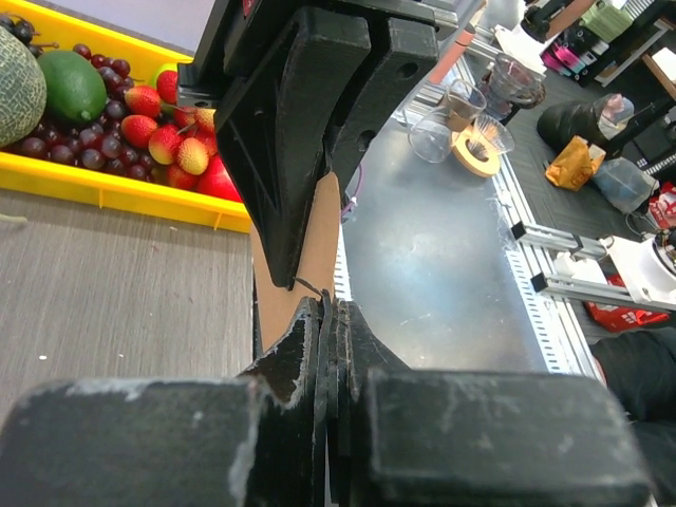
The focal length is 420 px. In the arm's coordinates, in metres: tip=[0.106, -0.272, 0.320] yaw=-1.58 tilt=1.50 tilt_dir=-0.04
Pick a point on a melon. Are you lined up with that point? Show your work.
Melon: pixel (22, 79)
Where the gripper would land if it went straight down: (198, 453)
Offset right in the picture ≈ -0.219 m
Offset up in the picture ≈ 0.265 m
Picture right, in the arm's axes = (cos(yaw), sin(yaw)) = (cos(-1.58), sin(-1.58)) = (-0.009, -1.000)
Picture up, in the arm's axes = (-sin(yaw), cos(yaw)) = (1.000, -0.009)
Move = offset right × picture right + offset up × picture up = -0.219 × (-0.009, -1.000) + 0.265 × (1.000, -0.009) = (0.267, 0.217) m
New position = tip + move = (0.106, -0.272) + (0.267, 0.217) = (0.373, -0.055) m
Distance to move = √(0.267² + 0.217²) = 0.344 m
Lined up (within 0.02 m)? 0.344 ≥ 0.02, so no
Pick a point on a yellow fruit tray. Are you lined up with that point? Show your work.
Yellow fruit tray: pixel (26, 174)
Where the gripper would land if it went straight down: (198, 453)
Offset right in the picture ≈ -0.213 m
Offset up in the picture ≈ 0.227 m
Picture right, in the arm's axes = (cos(yaw), sin(yaw)) = (cos(-1.58), sin(-1.58)) = (-0.009, -1.000)
Picture up, in the arm's axes = (-sin(yaw), cos(yaw)) = (1.000, -0.009)
Move = offset right × picture right + offset up × picture up = -0.213 × (-0.009, -1.000) + 0.227 × (1.000, -0.009) = (0.229, 0.211) m
New position = tip + move = (0.106, -0.272) + (0.229, 0.211) = (0.335, -0.061) m
Distance to move = √(0.229² + 0.211²) = 0.311 m
Lined up (within 0.02 m)? 0.311 ≥ 0.02, so no
